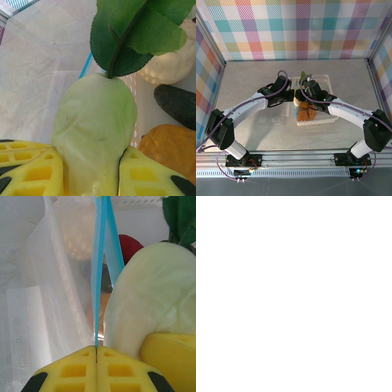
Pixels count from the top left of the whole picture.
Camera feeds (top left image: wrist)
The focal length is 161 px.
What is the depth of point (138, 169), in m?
0.068
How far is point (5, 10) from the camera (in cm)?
63.6
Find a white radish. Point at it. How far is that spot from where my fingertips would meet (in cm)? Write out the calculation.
Where the fingertips would meet: at (90, 159), depth ~ 9.3 cm
White radish: at (93, 130), depth ~ 7.2 cm
Forward = object depth - fingertip depth = 7.2 - 9.3 = -2.1 cm
Right of the fingertips ~ 0.1 cm
Down from the fingertips ~ -2.1 cm
Straight-line distance = sqrt(forward**2 + right**2 + down**2) = sqrt((-2.1)**2 + 0.1**2 + (-2.1)**2) = 3.0 cm
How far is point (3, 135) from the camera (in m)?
0.436
